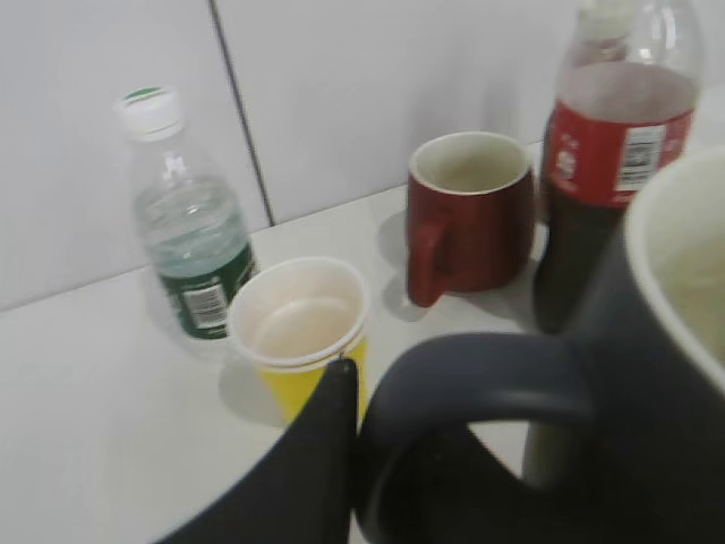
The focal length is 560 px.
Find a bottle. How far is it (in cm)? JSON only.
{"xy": [187, 214], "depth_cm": 30.2}
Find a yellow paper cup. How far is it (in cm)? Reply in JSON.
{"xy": [298, 316], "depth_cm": 31.0}
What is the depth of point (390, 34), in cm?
42.0
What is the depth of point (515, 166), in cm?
36.4
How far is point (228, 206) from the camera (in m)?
0.316
